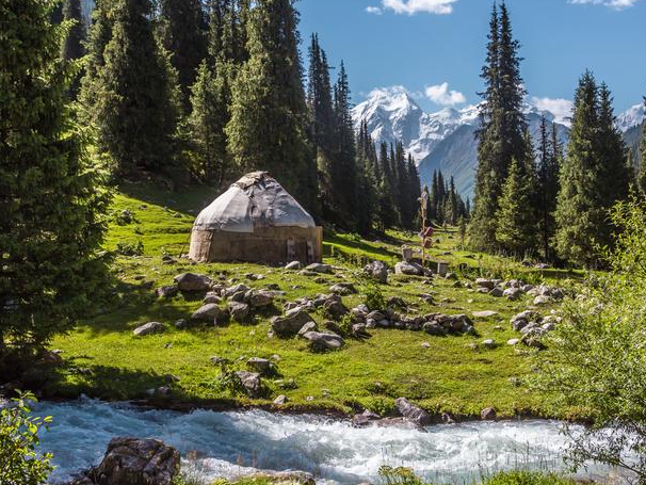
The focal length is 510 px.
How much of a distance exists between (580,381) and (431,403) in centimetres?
596

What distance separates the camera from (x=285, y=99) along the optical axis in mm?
48225

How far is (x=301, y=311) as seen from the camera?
18.6 metres

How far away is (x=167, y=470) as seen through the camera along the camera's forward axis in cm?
844

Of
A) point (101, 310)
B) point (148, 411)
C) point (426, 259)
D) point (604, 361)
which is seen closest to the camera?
point (604, 361)

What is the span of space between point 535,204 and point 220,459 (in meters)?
48.7

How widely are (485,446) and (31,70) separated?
49.4 ft

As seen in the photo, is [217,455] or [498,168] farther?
[498,168]

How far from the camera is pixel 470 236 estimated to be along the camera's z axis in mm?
56722

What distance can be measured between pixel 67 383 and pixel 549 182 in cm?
5153

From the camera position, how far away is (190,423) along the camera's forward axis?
12.0 meters

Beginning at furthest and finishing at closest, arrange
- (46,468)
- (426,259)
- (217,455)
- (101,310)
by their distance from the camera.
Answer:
1. (426,259)
2. (101,310)
3. (217,455)
4. (46,468)

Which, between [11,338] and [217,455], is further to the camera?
[11,338]

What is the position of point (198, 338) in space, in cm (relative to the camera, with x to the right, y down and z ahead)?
(-439, 339, 1804)

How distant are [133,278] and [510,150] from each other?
4425cm

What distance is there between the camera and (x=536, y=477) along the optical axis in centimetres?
883

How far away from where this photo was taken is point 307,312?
19107 millimetres

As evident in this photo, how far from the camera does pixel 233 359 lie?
52.1ft

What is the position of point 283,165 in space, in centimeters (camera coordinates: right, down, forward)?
(-364, -698, 4671)

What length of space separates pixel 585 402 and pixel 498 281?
72.1ft

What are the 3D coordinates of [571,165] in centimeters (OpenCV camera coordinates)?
(2190, -675, 4522)

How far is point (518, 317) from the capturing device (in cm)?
1996

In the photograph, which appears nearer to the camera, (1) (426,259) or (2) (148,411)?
(2) (148,411)
